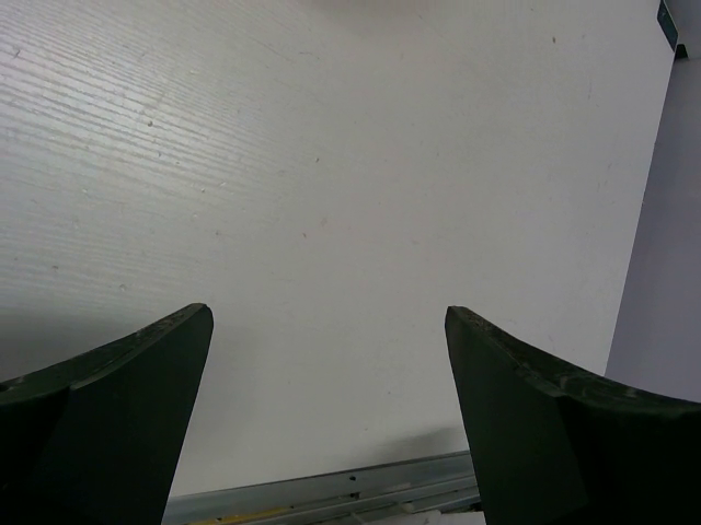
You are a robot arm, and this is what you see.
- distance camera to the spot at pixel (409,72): 35.1 cm
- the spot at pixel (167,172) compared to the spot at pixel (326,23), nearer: The spot at pixel (167,172)
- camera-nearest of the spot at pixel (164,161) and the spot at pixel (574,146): The spot at pixel (164,161)
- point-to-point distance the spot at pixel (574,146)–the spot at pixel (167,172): 50.7 cm
